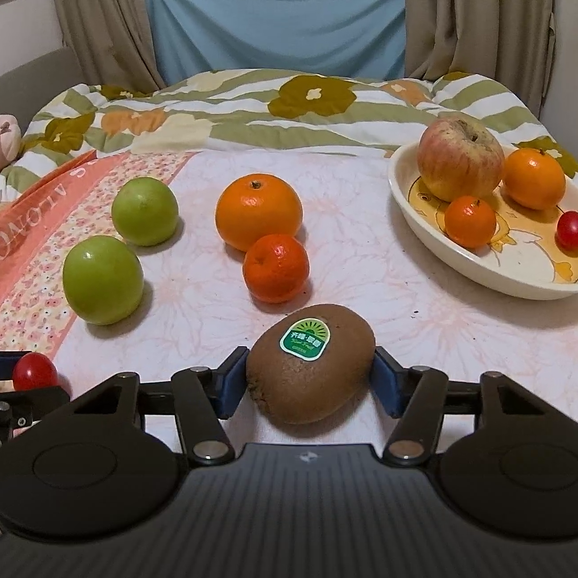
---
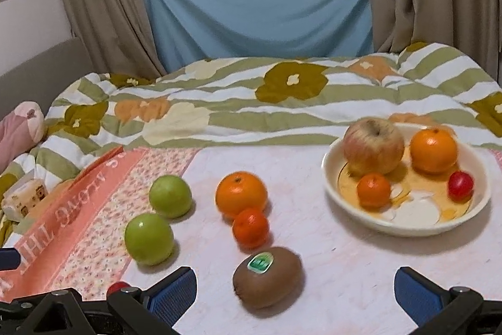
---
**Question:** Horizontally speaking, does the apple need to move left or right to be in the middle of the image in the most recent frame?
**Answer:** left

